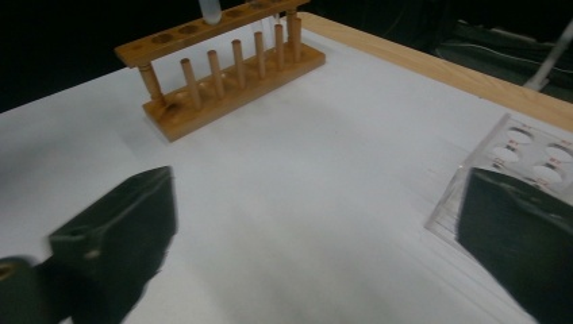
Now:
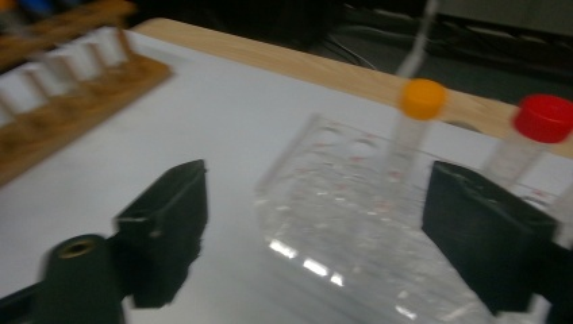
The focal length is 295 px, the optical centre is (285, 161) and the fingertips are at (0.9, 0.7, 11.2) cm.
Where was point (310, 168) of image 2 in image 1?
[507, 160]
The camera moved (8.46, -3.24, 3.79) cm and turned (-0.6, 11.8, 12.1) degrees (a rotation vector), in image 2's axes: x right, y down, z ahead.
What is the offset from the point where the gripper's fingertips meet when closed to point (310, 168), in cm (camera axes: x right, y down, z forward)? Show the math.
In image 1: (507, 160)
Lens distortion: small
Without the rotation = (507, 160) rotated by (0.6, -11.8, -12.1) degrees = (419, 122)
Disparity in x = 419 − 310 = 109 px
Pixels from centre = 419 − 285 = 134 px
Depth = (focal length × move right − pixels from centre × move ahead) ÷ disparity = (295 × 8.46 − 134 × 3.79) ÷ 109 = (2495.7 − 507.86) ÷ 109 = 1987.84 ÷ 109 = 18.2 cm
Right of the camera = (x − centre x) × depth ÷ focal length = (310 − 285) × 18.2 ÷ 295 = 1.5 cm
Down from the camera = (y − centre y) × depth ÷ focal length = (168 − 161) × 18.2 ÷ 295 = 0.4 cm
Offset = (right, down, depth) − fingertips = (1.5, 0.4, 18.2) − (0.9, 0.7, 11.2) = (0.6, -0.3, 7.0) cm
Between the fingers? no
